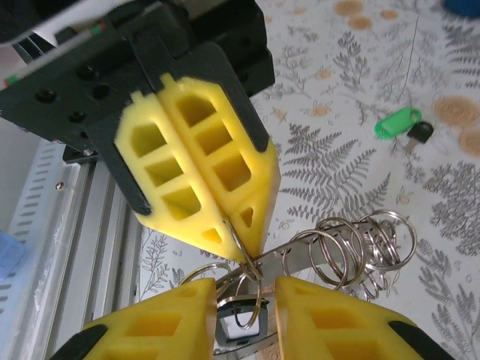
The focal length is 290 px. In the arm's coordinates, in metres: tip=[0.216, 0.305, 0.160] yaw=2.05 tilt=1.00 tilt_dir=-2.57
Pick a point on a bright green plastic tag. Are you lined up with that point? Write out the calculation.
Bright green plastic tag: at (397, 122)
Spot straight below the gripper: (275, 330)
Gap right in the image ~ 0.134 m
Gap up in the image ~ 0.176 m
Image right, in the arm's axes = (cos(yaw), sin(yaw)) = (cos(2.05), sin(2.05)) = (-0.461, 0.887)
Image up, in the arm's axes = (-sin(yaw), cos(yaw)) = (-0.887, -0.461)
Move = gap right * image right + gap up * image up = 0.134 * (-0.461, 0.887) + 0.176 * (-0.887, -0.461) = (-0.218, 0.038) m
New position = tip + move = (0.216, 0.305) + (-0.218, 0.038) = (-0.002, 0.343) m
Distance to move = sqrt((-0.218)**2 + 0.038**2) = 0.221 m
Lined up (within 0.02 m)? 0.221 >= 0.02, so no
